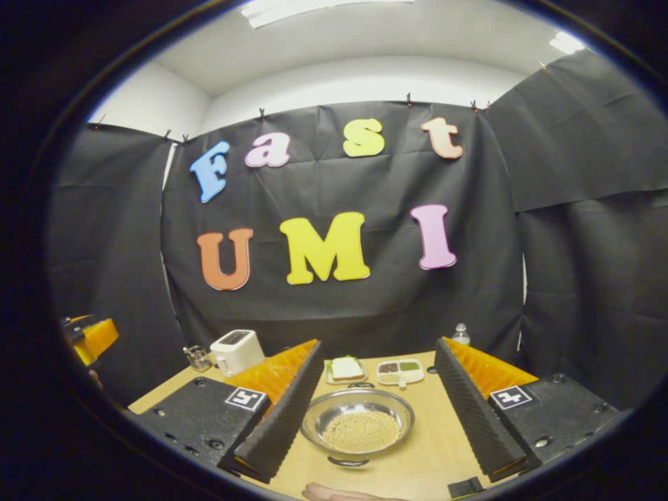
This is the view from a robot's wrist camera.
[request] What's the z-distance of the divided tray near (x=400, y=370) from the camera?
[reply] 639 mm
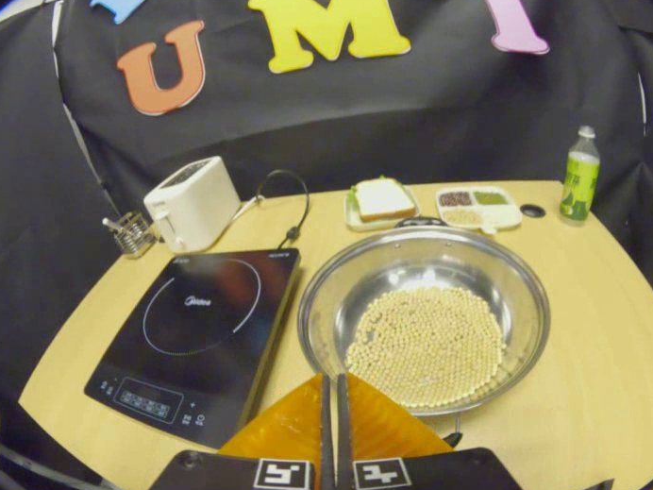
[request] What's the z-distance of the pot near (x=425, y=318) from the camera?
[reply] 353 mm
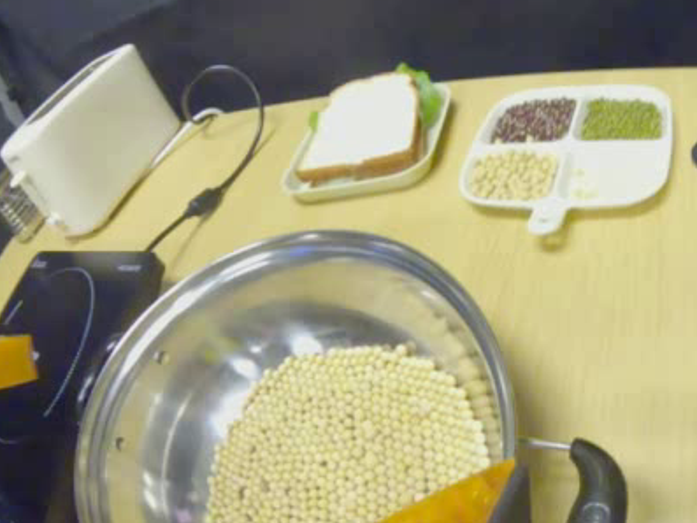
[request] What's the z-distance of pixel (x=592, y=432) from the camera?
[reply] 253 mm
